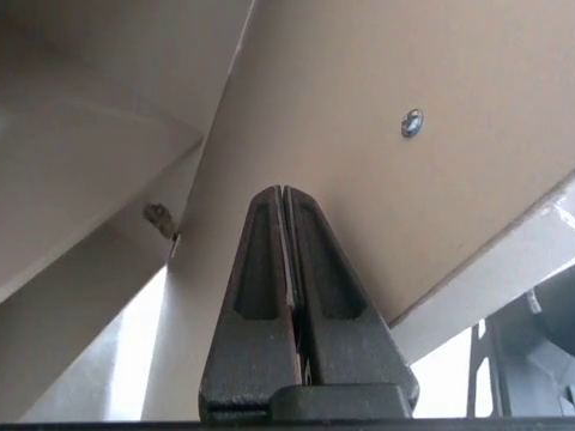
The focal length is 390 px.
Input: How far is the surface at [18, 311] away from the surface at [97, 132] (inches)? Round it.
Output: It comes to 12 in.
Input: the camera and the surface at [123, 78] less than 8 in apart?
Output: no
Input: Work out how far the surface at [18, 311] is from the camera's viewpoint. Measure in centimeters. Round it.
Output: Maybe 51 cm.
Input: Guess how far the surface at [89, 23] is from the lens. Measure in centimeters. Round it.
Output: About 45 cm.
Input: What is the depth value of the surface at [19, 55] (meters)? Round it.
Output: Close to 0.45 m.
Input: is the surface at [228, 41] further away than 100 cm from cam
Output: no
